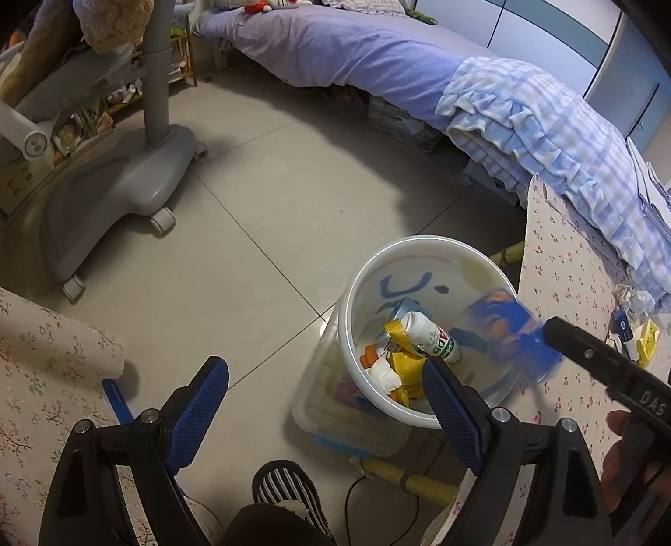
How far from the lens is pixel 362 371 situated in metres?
0.211

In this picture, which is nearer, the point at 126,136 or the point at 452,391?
the point at 452,391

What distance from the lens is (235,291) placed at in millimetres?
555

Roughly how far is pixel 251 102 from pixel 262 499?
1.308 meters

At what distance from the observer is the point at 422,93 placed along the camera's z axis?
0.536 metres

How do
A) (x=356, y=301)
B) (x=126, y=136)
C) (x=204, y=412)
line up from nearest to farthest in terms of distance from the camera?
(x=204, y=412), (x=356, y=301), (x=126, y=136)

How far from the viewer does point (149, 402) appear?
0.412 metres

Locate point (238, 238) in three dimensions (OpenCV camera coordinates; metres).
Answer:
(-0.234, -0.086, 0.620)

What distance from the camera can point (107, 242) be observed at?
22.14 inches

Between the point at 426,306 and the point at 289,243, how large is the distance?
37.1 cm

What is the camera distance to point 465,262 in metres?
0.281

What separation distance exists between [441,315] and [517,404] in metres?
0.180

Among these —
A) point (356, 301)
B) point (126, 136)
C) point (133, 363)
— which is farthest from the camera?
point (126, 136)

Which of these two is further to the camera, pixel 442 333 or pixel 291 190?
pixel 291 190

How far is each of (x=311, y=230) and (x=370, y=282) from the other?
396mm

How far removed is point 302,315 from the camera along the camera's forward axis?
1.803 feet

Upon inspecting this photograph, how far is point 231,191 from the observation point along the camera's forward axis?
0.688 meters

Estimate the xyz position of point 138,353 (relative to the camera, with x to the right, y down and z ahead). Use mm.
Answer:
(-431, 171, 455)

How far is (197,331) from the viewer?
50.1 cm

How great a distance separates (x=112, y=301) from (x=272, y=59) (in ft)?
3.280

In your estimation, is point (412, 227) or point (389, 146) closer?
point (412, 227)

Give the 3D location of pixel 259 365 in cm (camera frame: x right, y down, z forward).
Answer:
(-14.8, 17.9, 49.0)

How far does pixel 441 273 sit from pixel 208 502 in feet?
1.905
